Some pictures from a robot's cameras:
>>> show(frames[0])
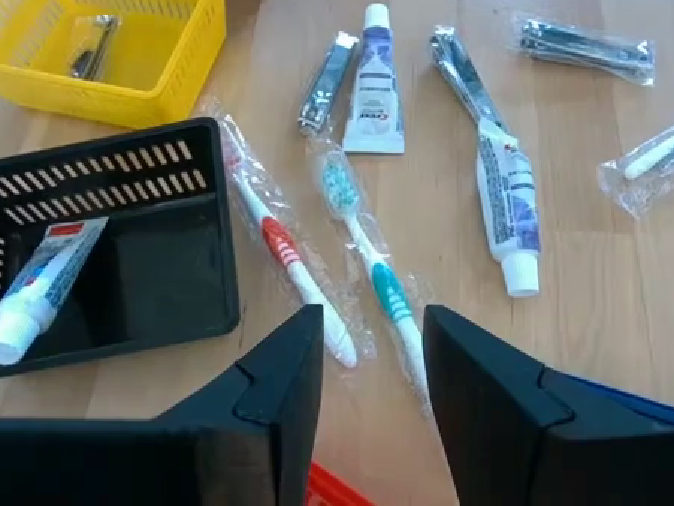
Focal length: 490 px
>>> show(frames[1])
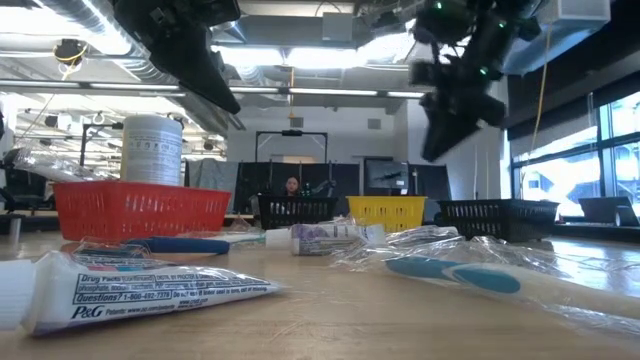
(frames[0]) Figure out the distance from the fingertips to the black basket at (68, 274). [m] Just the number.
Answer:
0.192
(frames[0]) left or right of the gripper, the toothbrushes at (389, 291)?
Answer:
right
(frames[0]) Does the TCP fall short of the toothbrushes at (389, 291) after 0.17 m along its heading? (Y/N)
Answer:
N
